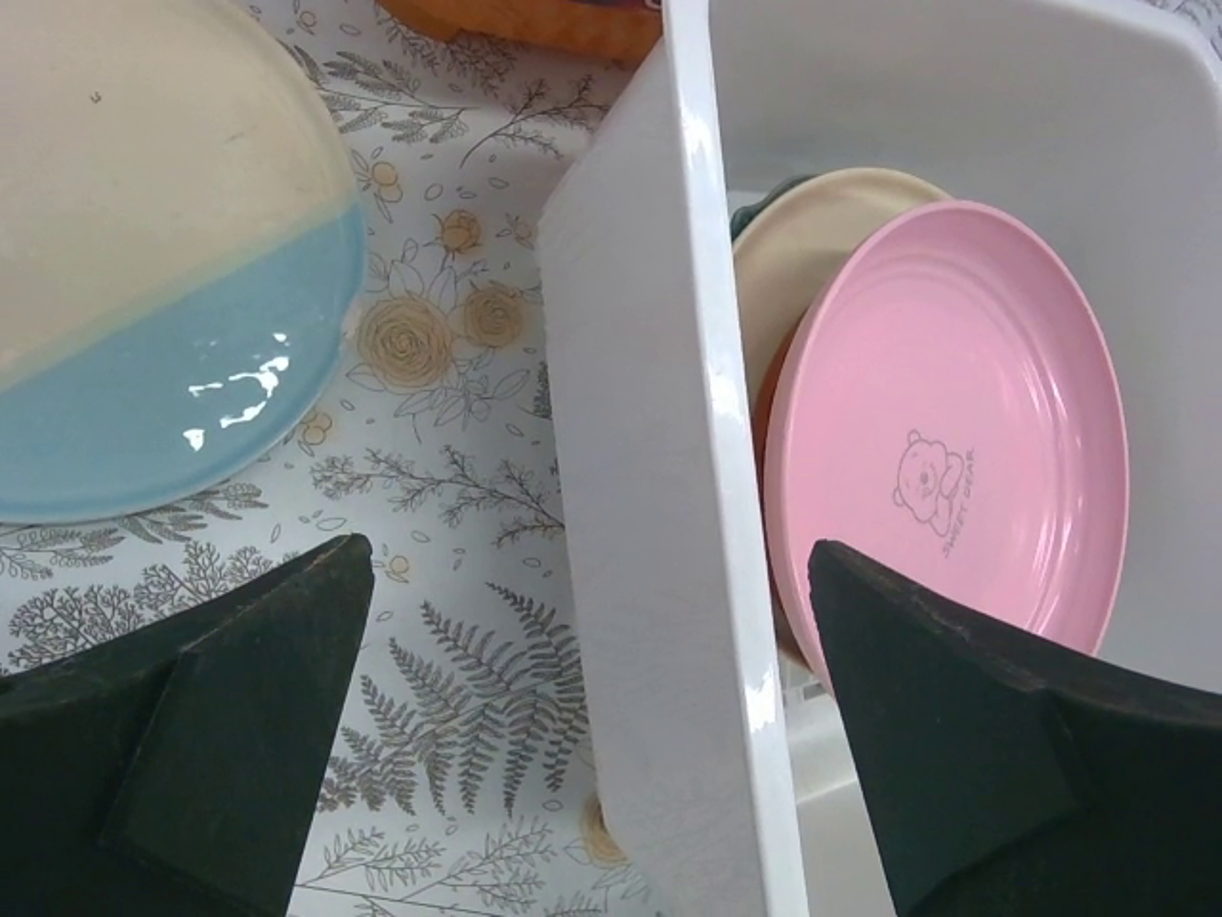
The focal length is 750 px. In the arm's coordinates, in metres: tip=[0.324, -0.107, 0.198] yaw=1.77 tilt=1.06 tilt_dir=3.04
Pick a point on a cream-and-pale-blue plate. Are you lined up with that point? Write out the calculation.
Cream-and-pale-blue plate: pixel (184, 230)
Going straight down, the gripper lands at: (386, 550)
Offset right in the image ≈ -0.081 m
Offset up in the image ≈ 0.118 m
Image right, in the arm's axes = (cos(yaw), sin(yaw)) = (cos(1.77), sin(1.77)) = (-0.198, 0.980)
Image up, in the arm's axes = (-sin(yaw), cos(yaw)) = (-0.980, -0.198)
Move = offset right × image right + offset up × image up = -0.081 × (-0.198, 0.980) + 0.118 × (-0.980, -0.198) = (-0.100, -0.103) m
Goal = tip + move = (0.324, -0.107) + (-0.100, -0.103) = (0.224, -0.210) m
Length of the move = √((-0.100)² + (-0.103)²) = 0.144 m
Lined up (within 0.02 m)? 0.144 ≥ 0.02, so no
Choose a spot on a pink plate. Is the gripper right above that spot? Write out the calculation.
Pink plate: pixel (948, 425)
Going straight down, the gripper lands at: (386, 550)
Offset right in the image ≈ 0.178 m
Offset up in the image ≈ 0.049 m
Image right, in the arm's axes = (cos(yaw), sin(yaw)) = (cos(1.77), sin(1.77)) = (-0.198, 0.980)
Image up, in the arm's axes = (-sin(yaw), cos(yaw)) = (-0.980, -0.198)
Move = offset right × image right + offset up × image up = 0.178 × (-0.198, 0.980) + 0.049 × (-0.980, -0.198) = (-0.083, 0.165) m
Goal = tip + move = (0.324, -0.107) + (-0.083, 0.165) = (0.241, 0.058) m
Length of the move = √((-0.083)² + 0.165²) = 0.185 m
Lined up (within 0.02 m)? 0.185 ≥ 0.02, so no
